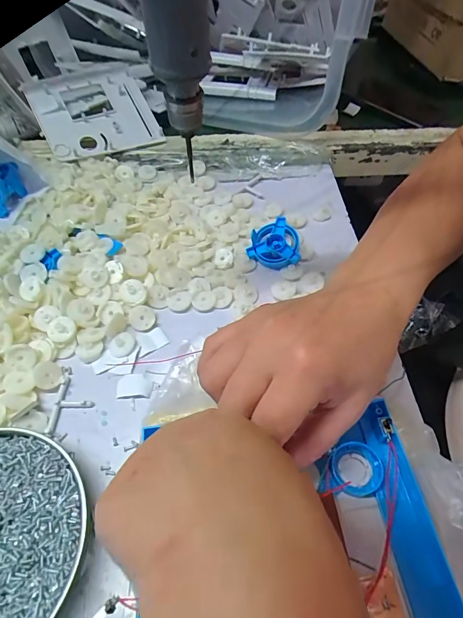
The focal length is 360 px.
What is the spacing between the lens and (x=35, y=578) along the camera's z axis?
210mm

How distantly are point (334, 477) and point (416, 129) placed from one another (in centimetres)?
51.0

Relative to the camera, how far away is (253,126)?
520mm

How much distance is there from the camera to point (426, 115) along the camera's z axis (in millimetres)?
624

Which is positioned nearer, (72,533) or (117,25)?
(72,533)

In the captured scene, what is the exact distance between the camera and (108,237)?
372 mm

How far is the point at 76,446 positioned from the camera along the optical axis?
0.890ft

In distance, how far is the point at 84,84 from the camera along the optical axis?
0.494 meters

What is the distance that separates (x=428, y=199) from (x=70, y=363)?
31.8 centimetres

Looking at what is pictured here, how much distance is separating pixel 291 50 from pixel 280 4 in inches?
2.93

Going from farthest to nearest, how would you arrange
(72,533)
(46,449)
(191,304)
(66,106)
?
(66,106)
(191,304)
(46,449)
(72,533)

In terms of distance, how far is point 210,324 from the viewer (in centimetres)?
33.4

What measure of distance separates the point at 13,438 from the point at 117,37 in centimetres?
60.2

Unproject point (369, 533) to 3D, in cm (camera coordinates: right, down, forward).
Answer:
(8.1, 13.2, 21.4)

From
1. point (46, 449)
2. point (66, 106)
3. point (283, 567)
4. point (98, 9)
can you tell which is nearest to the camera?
point (283, 567)

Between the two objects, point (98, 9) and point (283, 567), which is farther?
point (98, 9)

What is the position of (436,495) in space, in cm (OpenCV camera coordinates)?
(12.5, 11.4, 22.2)

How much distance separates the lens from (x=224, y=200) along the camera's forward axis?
43.9 centimetres

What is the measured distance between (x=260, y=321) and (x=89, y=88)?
0.476 m

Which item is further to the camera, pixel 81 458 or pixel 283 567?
pixel 81 458

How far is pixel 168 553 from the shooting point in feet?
0.345

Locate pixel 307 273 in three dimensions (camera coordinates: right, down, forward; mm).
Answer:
(77, -36, 368)

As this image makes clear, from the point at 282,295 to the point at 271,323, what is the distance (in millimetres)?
158
